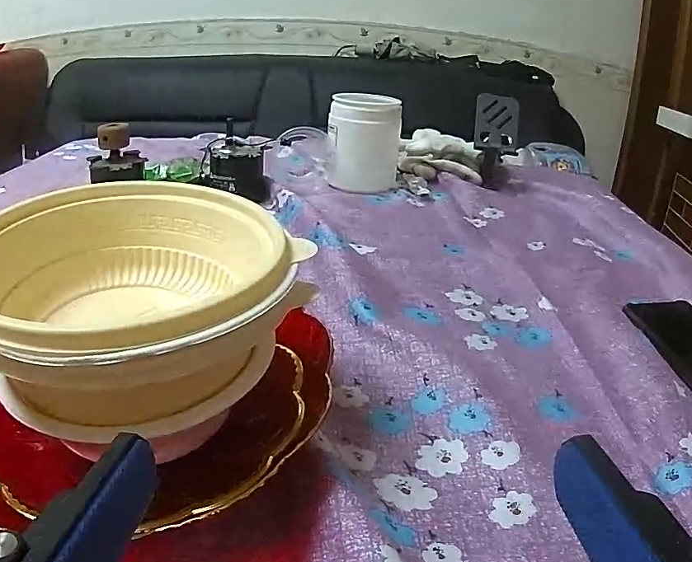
1. From where the camera sits, does the surface at (477, 419) lie nearer than the surface at (572, 252)? True or false?
True
2. What's the 3D distance the surface at (403, 324) to the surface at (166, 46) (millimetres)? Reply in plain English.
The distance separating the surface at (403, 324) and the surface at (166, 46) is roughly 1789 mm.
3. Which has the larger distance to the camera, the surface at (533, 542) or the surface at (403, 324)? Reply in plain English.
Depth comparison of the surface at (533, 542) and the surface at (403, 324): the farther is the surface at (403, 324).
4. Note to self: check how much farther the surface at (166, 46) is from the camera than the surface at (402, 170). Report lengths in millimetres. Reply in plain English.
Taking the surface at (402, 170) as the reference, the surface at (166, 46) is farther away by 1042 mm.
5. Is the surface at (563, 517) out past 300 mm from the camera? True or false?
False
